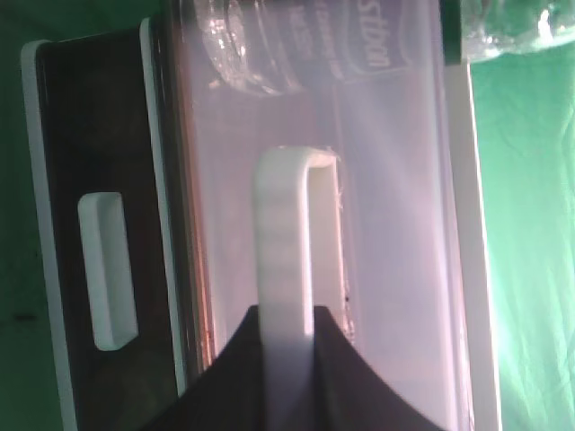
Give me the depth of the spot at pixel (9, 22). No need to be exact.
About 311 millimeters.
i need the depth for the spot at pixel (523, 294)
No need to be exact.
That's 473 millimeters.
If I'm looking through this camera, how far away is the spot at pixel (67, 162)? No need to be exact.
It's roughly 315 millimeters from the lens.
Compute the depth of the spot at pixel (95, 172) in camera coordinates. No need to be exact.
Its depth is about 311 millimeters.
